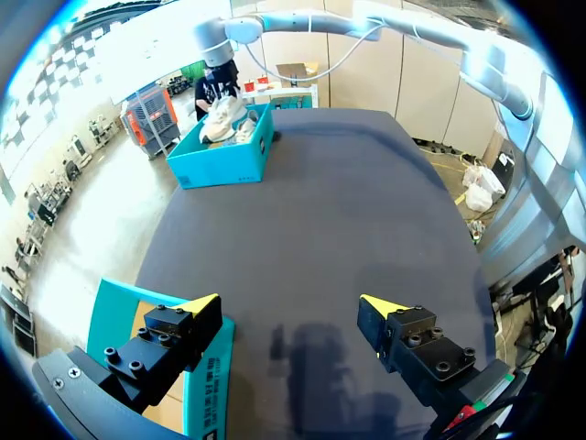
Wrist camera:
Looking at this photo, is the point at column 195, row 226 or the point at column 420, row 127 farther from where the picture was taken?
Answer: point at column 420, row 127
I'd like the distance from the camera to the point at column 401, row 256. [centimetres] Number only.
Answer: 39.3
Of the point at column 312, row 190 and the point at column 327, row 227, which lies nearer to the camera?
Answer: point at column 327, row 227
